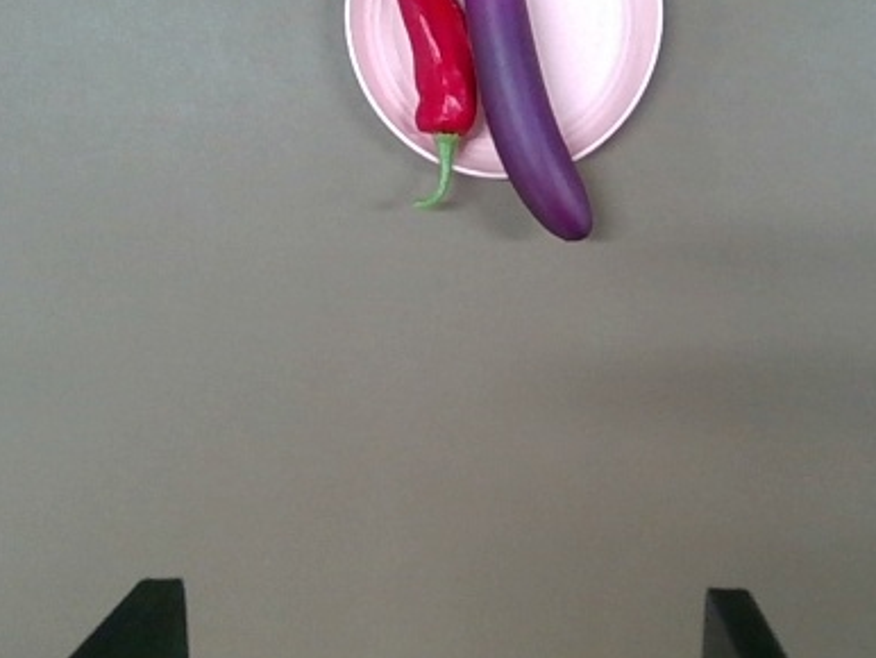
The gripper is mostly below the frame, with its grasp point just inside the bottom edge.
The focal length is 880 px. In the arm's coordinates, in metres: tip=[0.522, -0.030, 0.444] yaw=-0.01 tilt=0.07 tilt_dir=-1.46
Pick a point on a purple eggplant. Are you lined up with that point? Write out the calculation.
Purple eggplant: at (523, 125)
Going straight down, the gripper lands at: (481, 294)
Gap right in the picture ≈ 0.029 m
Gap up in the picture ≈ 0.111 m
Picture right, in the arm's axes = (cos(yaw), sin(yaw)) = (cos(-0.01), sin(-0.01)) = (1.000, -0.010)
Picture up, in the arm's axes = (-sin(yaw), cos(yaw)) = (0.010, 1.000)
Move = gap right × picture right + gap up × picture up = 0.029 × (1.000, -0.010) + 0.111 × (0.010, 1.000) = (0.030, 0.111) m
Target = tip + move = (0.522, -0.030) + (0.030, 0.111) = (0.552, 0.081) m
Length of the move = √(0.030² + 0.111²) = 0.115 m
Lined up (within 0.02 m)? 0.115 ≥ 0.02, so no
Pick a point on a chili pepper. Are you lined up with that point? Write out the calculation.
Chili pepper: at (432, 14)
Going straight down, the gripper lands at: (481, 294)
Gap right in the picture ≈ -0.026 m
Gap up in the picture ≈ 0.181 m
Picture right, in the arm's axes = (cos(yaw), sin(yaw)) = (cos(-0.01), sin(-0.01)) = (1.000, -0.010)
Picture up, in the arm's axes = (-sin(yaw), cos(yaw)) = (0.010, 1.000)
Move = gap right × picture right + gap up × picture up = -0.026 × (1.000, -0.010) + 0.181 × (0.010, 1.000) = (-0.024, 0.181) m
Target = tip + move = (0.522, -0.030) + (-0.024, 0.181) = (0.498, 0.151) m
Length of the move = √((-0.024)² + 0.181²) = 0.183 m
Lined up (within 0.02 m)? 0.183 ≥ 0.02, so no
